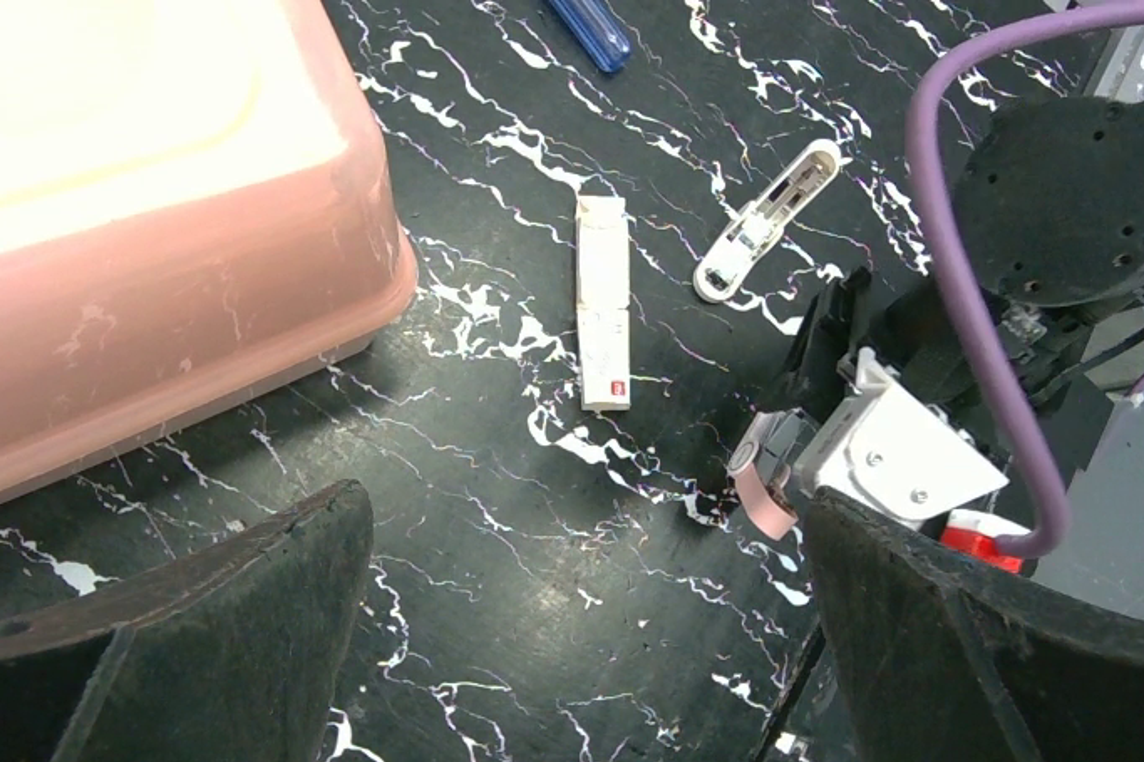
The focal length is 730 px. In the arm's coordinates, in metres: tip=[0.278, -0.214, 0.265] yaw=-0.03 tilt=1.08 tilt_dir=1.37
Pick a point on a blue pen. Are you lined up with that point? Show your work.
Blue pen: pixel (597, 37)
Going straight down, the gripper lands at: (442, 519)
Gap right in the image ≈ 0.078 m
Gap up in the image ≈ 0.291 m
Image right, in the arm's axes = (cos(yaw), sin(yaw)) = (cos(-0.03), sin(-0.03)) = (1.000, -0.030)
Image up, in the arm's axes = (-sin(yaw), cos(yaw)) = (0.030, 1.000)
Move = gap right × image right + gap up × image up = 0.078 × (1.000, -0.030) + 0.291 × (0.030, 1.000) = (0.087, 0.289) m
Target = tip + move = (0.278, -0.214) + (0.087, 0.289) = (0.365, 0.075) m
Length of the move = √(0.087² + 0.289²) = 0.302 m
Lined up (within 0.02 m)? 0.302 ≥ 0.02, so no
